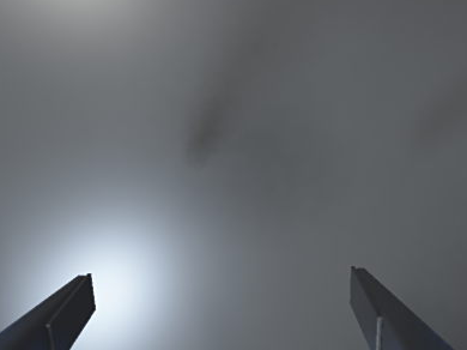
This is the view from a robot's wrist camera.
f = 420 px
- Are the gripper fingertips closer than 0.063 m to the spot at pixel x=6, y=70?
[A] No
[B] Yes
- A
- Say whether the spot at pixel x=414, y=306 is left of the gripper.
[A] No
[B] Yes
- A
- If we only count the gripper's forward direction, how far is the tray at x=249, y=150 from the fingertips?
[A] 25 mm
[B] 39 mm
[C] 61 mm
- C
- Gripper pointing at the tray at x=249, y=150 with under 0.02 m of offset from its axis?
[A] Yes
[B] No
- B
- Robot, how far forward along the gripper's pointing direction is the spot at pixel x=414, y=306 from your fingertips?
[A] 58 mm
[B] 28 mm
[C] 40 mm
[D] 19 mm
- A
